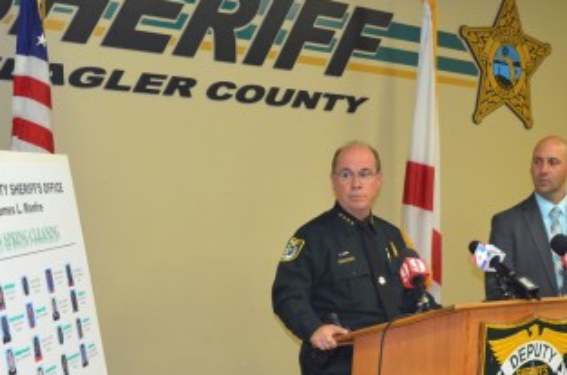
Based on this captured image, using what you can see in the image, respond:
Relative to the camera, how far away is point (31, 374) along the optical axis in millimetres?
2499

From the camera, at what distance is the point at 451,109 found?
17.3 ft

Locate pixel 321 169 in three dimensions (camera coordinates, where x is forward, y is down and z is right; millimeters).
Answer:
(4657, -86, 184)

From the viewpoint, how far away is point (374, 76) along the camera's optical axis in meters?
4.84

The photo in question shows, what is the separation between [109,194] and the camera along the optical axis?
154 inches

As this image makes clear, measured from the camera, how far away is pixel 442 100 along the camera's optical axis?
521 cm

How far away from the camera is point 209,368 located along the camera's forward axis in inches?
167

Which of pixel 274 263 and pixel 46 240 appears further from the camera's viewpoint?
pixel 274 263

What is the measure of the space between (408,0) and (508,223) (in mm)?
1487

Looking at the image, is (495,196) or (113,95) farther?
(495,196)

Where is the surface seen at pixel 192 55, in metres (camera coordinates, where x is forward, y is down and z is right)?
(4.15, -0.55, -0.38)

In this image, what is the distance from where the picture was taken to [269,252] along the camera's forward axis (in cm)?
447

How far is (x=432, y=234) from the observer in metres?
4.61

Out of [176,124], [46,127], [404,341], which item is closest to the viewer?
[404,341]

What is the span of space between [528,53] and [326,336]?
3270 mm

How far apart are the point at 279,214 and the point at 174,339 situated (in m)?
0.78

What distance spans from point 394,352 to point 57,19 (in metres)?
1.87

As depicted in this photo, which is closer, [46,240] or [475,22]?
[46,240]

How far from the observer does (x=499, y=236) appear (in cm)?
401

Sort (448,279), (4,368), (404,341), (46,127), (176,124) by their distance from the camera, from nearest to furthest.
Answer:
(4,368), (404,341), (46,127), (176,124), (448,279)

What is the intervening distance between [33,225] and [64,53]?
4.24ft

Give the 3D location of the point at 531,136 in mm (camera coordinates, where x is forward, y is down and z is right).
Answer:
(5750, -305, 1485)

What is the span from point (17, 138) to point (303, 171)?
1522mm
